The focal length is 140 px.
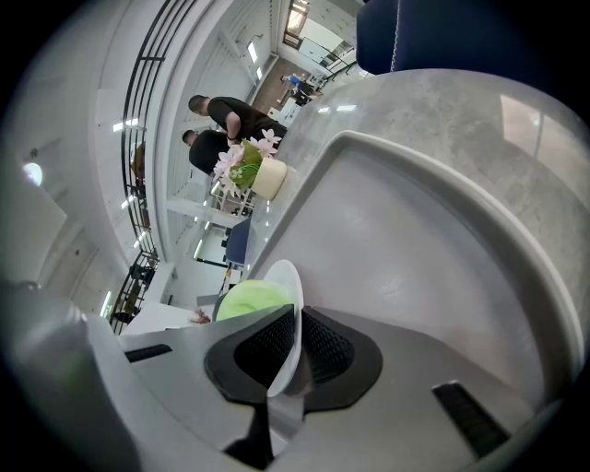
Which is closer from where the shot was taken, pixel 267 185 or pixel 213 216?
pixel 267 185

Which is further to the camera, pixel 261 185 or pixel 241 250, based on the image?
pixel 241 250

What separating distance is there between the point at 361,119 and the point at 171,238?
4.492 m

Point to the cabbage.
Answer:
[246,300]

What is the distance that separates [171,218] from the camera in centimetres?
270.0

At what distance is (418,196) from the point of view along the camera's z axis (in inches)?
2.84

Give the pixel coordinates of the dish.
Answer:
(286,286)

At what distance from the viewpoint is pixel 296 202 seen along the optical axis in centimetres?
21.1

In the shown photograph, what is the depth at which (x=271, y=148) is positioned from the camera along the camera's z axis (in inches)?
15.02

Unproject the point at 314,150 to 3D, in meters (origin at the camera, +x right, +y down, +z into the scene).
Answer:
(0.039, -0.182, 0.259)

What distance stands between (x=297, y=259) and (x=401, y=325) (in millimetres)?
144

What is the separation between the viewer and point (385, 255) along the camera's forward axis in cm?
8.8

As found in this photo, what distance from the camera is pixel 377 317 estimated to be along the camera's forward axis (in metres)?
0.079

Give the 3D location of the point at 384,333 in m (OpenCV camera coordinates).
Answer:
(0.058, 0.062, 0.072)

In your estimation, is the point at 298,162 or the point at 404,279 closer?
the point at 404,279

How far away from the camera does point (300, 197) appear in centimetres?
20.6

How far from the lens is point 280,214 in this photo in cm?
32.9

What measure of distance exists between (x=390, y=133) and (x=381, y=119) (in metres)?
0.034

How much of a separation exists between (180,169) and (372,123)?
11.689ft
